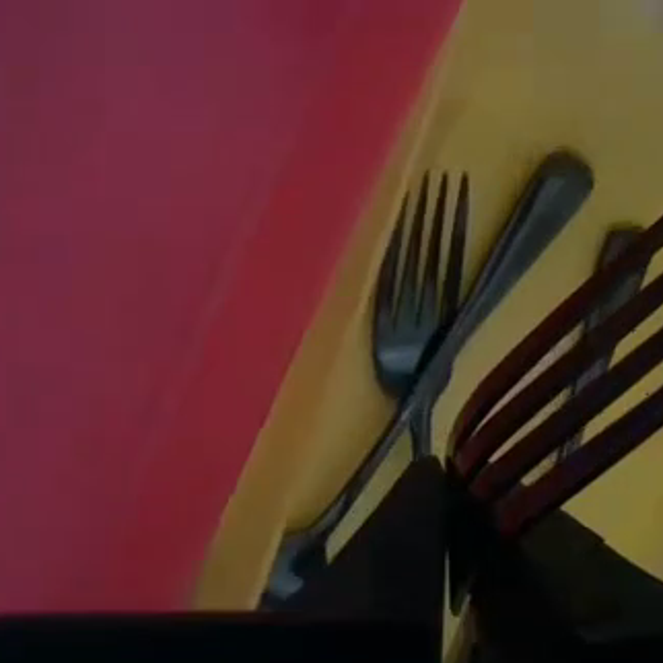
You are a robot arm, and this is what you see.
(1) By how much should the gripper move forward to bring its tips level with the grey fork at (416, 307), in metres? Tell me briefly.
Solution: 0.103 m forward.
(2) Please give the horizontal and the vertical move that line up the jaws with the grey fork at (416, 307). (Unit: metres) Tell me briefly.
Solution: That's 0.007 m to the left and 0.005 m up.
